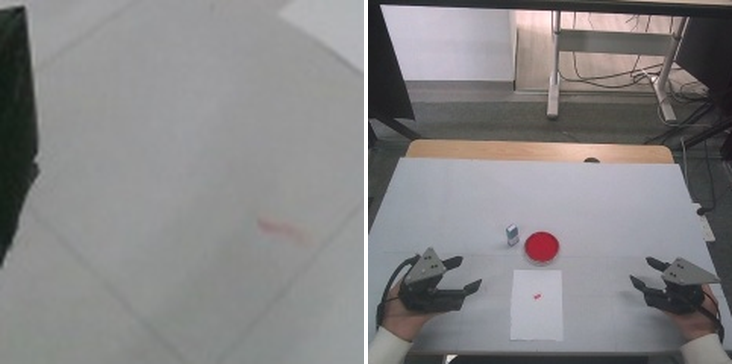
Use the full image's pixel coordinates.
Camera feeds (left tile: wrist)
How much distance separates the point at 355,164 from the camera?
0.584 feet

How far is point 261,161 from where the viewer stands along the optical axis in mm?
178

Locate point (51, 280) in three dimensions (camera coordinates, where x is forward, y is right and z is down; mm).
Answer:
(160, -30, 22)

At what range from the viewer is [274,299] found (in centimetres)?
16.0

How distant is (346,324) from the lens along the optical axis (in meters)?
0.157

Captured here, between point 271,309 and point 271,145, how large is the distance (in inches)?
1.75

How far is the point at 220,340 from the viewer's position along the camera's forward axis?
0.155 m

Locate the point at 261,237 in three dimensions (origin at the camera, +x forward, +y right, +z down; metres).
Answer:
(0.167, 0.019, 0.013)

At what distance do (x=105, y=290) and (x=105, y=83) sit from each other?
60mm

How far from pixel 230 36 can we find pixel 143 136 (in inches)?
1.74

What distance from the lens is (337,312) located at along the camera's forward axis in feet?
0.521

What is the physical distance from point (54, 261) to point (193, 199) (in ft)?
0.121

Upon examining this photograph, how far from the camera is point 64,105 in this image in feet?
0.604

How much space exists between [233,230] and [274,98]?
0.140 feet

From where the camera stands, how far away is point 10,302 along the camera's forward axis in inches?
6.18

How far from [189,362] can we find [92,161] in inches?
2.22

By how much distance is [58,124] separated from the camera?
0.594 ft

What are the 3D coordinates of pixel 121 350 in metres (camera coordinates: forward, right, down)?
(0.153, -0.013, 0.036)
